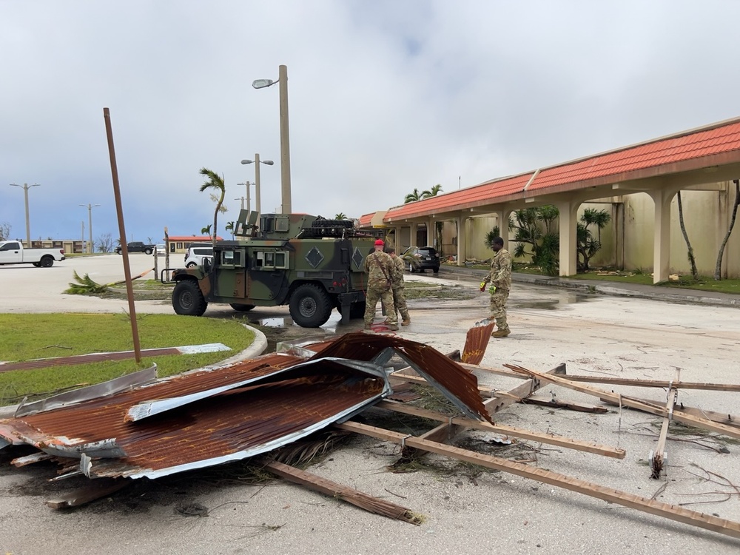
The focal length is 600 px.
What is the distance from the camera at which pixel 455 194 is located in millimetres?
32719

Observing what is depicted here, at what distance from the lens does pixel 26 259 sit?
38312mm

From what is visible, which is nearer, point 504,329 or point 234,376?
point 234,376

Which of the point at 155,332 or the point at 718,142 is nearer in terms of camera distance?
the point at 155,332

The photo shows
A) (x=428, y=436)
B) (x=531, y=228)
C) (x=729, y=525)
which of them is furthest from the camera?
(x=531, y=228)

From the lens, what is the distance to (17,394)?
18.3ft

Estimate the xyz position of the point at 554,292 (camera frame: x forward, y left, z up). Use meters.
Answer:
(19.59, -6.08, -0.50)

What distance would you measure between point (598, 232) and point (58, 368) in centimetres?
2654

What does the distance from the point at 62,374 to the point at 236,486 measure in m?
3.47

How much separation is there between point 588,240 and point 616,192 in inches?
230

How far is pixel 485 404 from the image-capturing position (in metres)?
4.71

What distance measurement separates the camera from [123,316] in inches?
458

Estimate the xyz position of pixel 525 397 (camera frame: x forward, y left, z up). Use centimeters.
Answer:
(548, -143, -111)

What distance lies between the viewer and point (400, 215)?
40.1m

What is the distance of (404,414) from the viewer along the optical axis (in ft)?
16.9

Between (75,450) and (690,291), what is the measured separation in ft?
59.5

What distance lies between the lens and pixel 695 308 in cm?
1440

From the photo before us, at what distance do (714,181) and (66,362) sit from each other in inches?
723

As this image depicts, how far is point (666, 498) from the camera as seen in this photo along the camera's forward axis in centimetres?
355

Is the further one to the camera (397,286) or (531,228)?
(531,228)

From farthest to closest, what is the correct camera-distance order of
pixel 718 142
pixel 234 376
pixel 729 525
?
pixel 718 142 > pixel 234 376 > pixel 729 525

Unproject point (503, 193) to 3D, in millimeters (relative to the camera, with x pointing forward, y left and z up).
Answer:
(26469, -5941, 3736)

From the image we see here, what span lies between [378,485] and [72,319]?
9359 millimetres
